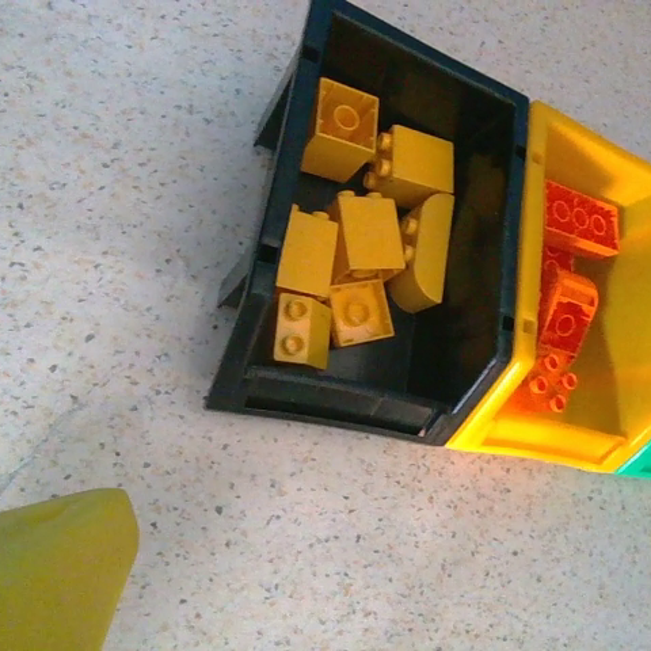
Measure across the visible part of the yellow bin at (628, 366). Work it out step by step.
Physical span ≈ 17.8 cm
Edges: (557, 461), (632, 155)
Apparent span = sqrt((632 - 557)^2 + (461 - 155)^2) = 315 px
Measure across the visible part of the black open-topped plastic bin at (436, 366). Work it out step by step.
Physical span ≈ 17.9 cm
Edges: (349, 428), (412, 38)
Apparent span = sqrt((412 - 349)^2 + (428 - 38)^2) = 395 px
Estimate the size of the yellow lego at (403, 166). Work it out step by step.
Physical span ≈ 4.4 cm
Edges: (376, 157), (452, 183)
Apparent span = sqrt((452 - 376)^2 + (183 - 157)^2) = 80 px
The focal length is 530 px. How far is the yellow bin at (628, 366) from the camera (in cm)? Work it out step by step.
Distance from the camera = focal length * physical span / apparent span = 530 * 17.8 / 315 = 29.9 cm
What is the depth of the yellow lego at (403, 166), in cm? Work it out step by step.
Distance from the camera = focal length * physical span / apparent span = 530 * 4.4 / 80 = 29.1 cm
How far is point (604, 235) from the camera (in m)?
0.327
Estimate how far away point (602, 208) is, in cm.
33.0
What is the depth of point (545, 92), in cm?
39.6
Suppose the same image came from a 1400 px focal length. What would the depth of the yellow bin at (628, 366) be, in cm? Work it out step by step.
Distance from the camera = focal length * physical span / apparent span = 1400 * 17.8 / 315 = 79.1 cm
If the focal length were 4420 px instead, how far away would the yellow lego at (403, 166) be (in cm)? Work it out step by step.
Distance from the camera = focal length * physical span / apparent span = 4420 * 4.4 / 80 = 243.1 cm
